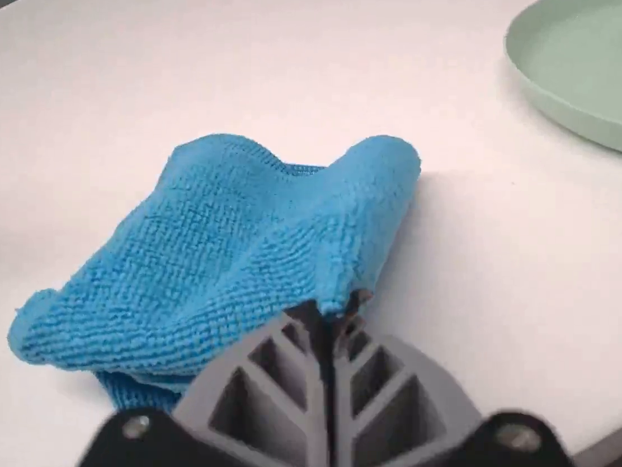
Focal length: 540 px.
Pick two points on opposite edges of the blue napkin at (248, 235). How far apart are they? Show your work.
Physical span ~ 14.6 cm
Opposite edges: (26, 361), (409, 145)
Span in the image = sqrt((409 - 26)**2 + (361 - 145)**2) = 440 px
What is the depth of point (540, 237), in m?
0.193
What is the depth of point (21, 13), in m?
0.661
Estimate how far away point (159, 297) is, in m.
0.143
